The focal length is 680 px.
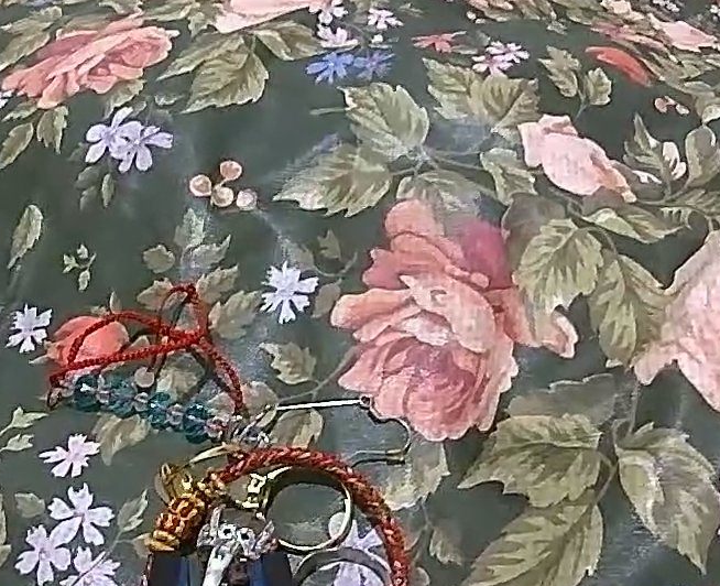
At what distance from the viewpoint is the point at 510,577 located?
0.117 meters

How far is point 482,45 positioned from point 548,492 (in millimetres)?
141

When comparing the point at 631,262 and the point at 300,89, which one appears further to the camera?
the point at 300,89

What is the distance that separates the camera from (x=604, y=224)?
162 mm

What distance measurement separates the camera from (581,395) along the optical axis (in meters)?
0.133

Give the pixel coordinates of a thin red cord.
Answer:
(157, 335)

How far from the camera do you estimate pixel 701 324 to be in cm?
12.9

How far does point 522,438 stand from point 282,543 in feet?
0.177

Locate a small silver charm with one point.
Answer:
(229,550)

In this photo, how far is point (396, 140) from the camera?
0.599 ft

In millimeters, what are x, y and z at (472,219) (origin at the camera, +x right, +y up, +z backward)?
(28, 18, -166)

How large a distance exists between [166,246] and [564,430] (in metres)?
0.108

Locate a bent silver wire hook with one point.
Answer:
(317,407)

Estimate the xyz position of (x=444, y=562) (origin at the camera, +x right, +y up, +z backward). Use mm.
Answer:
(18, -52, -127)

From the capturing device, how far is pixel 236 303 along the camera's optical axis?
0.550 feet

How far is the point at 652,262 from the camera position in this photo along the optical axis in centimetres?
15.6

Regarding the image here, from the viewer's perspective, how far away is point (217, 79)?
0.664ft

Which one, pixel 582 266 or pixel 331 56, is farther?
pixel 331 56

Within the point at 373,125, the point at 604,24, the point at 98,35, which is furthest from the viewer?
the point at 604,24

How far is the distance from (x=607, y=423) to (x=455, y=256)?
0.056 meters
